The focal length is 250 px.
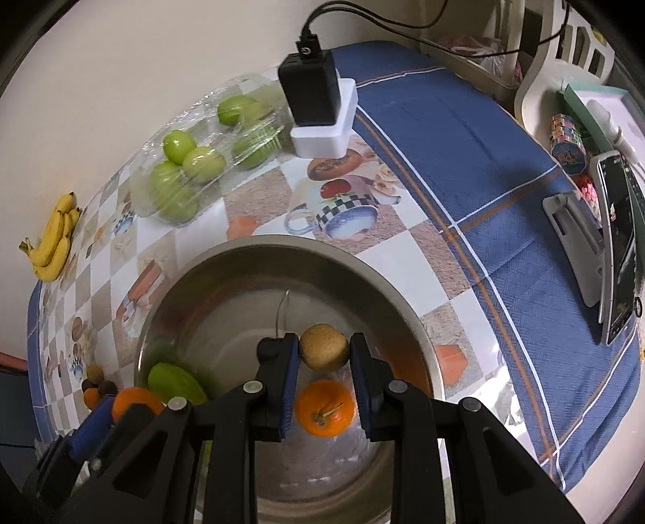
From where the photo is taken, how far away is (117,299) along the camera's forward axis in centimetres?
22.5

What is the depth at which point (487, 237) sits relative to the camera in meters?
0.162

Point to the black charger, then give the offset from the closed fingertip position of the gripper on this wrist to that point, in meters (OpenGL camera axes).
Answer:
[312, 91], offset (-0.008, 0.181, -0.024)

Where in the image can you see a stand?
(576, 245)

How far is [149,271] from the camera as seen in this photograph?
0.223 metres

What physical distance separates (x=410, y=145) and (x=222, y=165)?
178mm

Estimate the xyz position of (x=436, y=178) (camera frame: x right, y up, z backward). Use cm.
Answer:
(10.0, 8.5, -18.5)

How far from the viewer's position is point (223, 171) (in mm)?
202

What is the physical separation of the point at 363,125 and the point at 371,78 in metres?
0.115

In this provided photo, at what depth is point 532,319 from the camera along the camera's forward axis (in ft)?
0.447

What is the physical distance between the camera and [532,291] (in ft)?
0.465

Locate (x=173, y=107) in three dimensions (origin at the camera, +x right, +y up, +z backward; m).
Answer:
(-0.254, 0.293, -0.293)

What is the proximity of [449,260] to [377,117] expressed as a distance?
171 millimetres

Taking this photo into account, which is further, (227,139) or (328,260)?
(227,139)

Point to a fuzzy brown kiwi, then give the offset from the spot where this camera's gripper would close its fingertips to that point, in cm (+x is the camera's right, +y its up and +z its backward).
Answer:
[324,347], offset (0.0, 0.4, 1.8)

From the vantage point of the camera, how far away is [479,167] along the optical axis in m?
0.180

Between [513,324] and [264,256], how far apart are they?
0.624 feet

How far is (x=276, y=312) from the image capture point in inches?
7.03

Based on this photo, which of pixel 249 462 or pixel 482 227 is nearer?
pixel 249 462

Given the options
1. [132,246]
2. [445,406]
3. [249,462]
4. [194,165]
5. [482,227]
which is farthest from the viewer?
[132,246]
